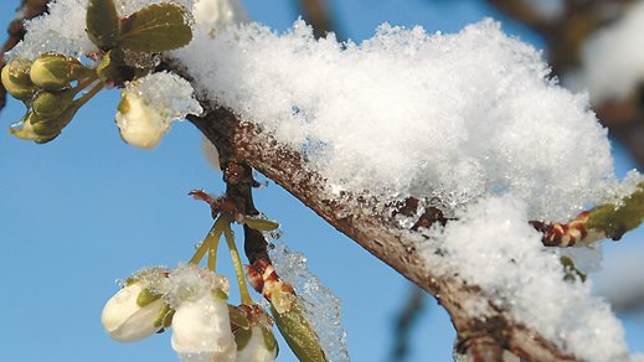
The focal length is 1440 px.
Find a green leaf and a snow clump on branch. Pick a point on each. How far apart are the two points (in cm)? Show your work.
Green leaf: pixel (307, 346), depth ~ 16.1 cm
Snow clump on branch: pixel (415, 113), depth ~ 15.9 cm
Offset across the image ~ 2.9 cm
Depth offset = 16.1 - 15.9 = 0.2 cm
Total distance = sqrt(offset across the image**2 + depth offset**2) = sqrt(2.9**2 + 0.2**2) = 2.9 cm
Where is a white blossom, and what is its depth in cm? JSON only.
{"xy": [154, 108], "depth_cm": 15.9}
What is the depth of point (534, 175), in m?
0.158
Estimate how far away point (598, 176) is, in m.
0.161
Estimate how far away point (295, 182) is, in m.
0.154
